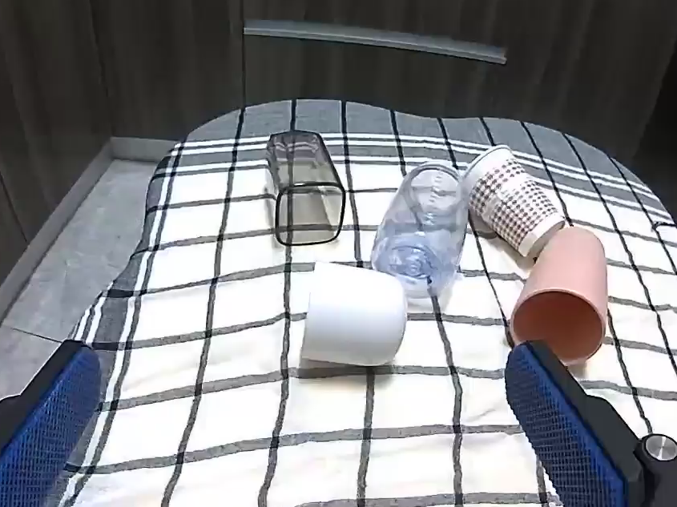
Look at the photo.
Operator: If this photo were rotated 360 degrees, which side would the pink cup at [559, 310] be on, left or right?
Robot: right
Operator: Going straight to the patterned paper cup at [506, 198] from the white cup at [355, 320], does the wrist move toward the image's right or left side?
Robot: right
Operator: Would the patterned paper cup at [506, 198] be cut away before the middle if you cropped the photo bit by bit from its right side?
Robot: yes
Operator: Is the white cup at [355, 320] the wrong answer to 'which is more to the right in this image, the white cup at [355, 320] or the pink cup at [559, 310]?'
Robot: yes
